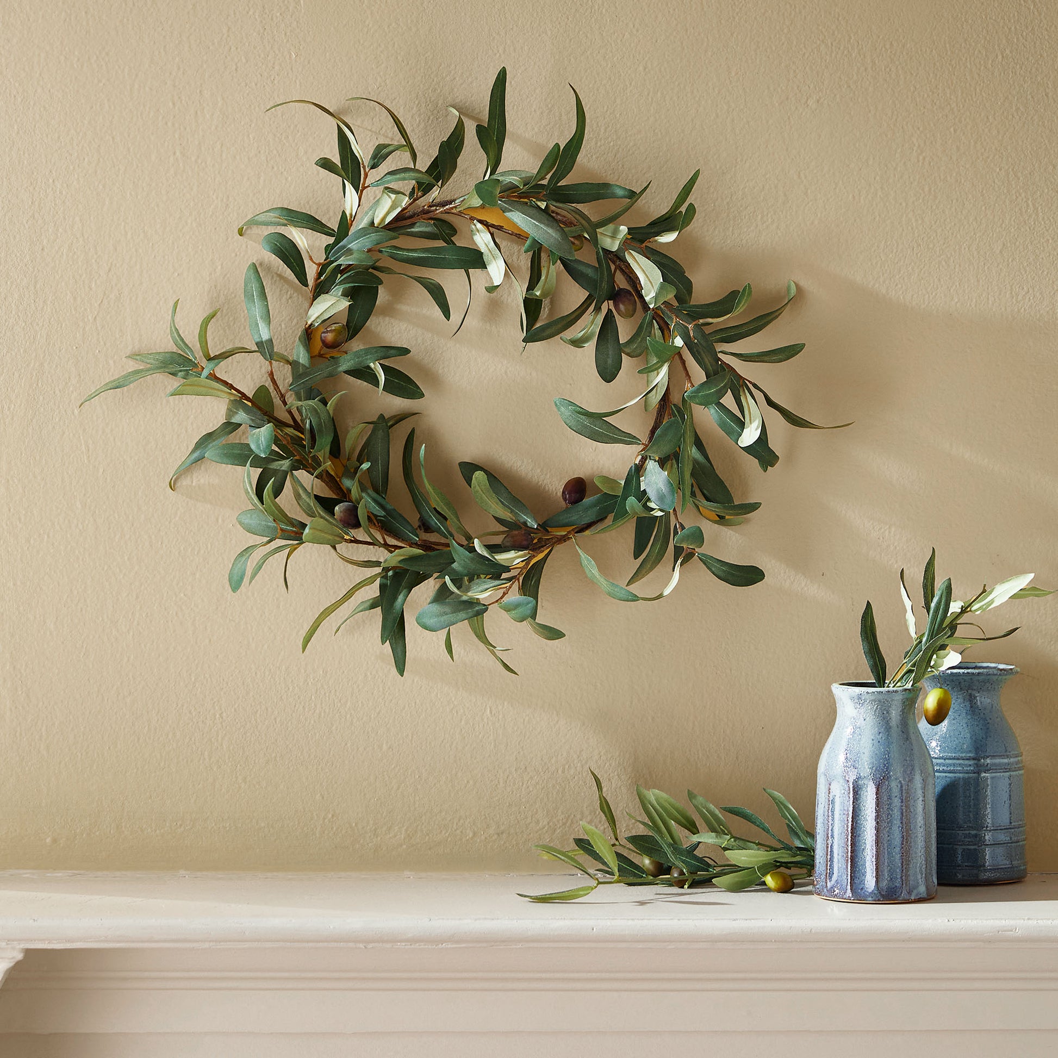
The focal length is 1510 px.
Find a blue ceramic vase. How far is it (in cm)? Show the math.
Location: (978, 781)
Endpoints: (971, 665), (982, 884)
Size in pixels = √((982 - 971)² + (884 - 665)²) = 219 px
Actual size ≈ 15.3 cm
Distance from the camera = focal length · actual size / size in pixels = 1510 · 15.3 / 219 = 105.5 cm
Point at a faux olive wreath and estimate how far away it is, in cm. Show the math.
Location: (367, 450)
Endpoints: (98, 391), (801, 349)
Size in pixels = √((801 - 98)² + (391 - 349)²) = 704 px
Actual size ≈ 50.7 cm
Distance from the camera = focal length · actual size / size in pixels = 1510 · 50.7 / 704 = 108.7 cm
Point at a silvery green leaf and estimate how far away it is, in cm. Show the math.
Location: (258, 311)
Endpoints: (251, 261), (267, 359)
Size in pixels = √((267 - 251)² + (359 - 261)²) = 99 px
Actual size ≈ 7.0 cm
Distance from the camera = focal length · actual size / size in pixels = 1510 · 7.0 / 99 = 106.8 cm
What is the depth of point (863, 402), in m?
1.122
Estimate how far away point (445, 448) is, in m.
1.119
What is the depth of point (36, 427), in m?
1.110
